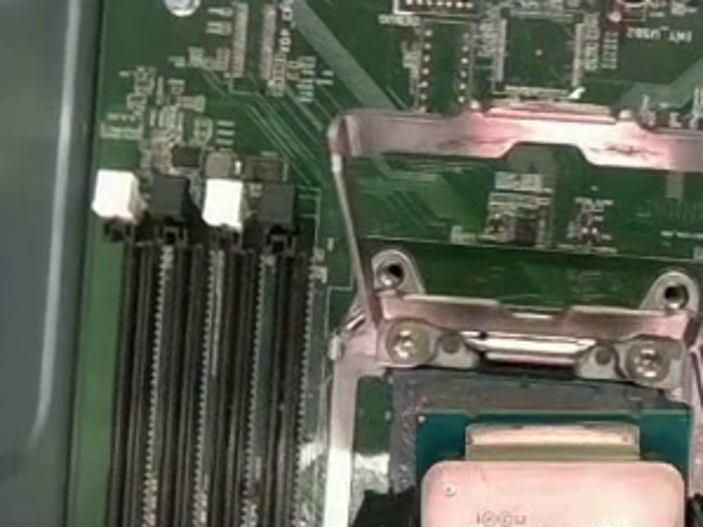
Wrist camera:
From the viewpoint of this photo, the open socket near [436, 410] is 15.2 centimetres away.
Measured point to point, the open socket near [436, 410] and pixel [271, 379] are 5.1 centimetres apart.
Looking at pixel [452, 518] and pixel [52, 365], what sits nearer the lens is pixel [452, 518].
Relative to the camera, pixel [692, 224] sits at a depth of 17.7 centimetres.
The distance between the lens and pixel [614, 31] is 17.6 centimetres.
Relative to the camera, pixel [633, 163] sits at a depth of 17.8 centimetres.
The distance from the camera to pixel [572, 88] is 17.9 centimetres.
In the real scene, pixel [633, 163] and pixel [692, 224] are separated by 1.7 centimetres, point to point.
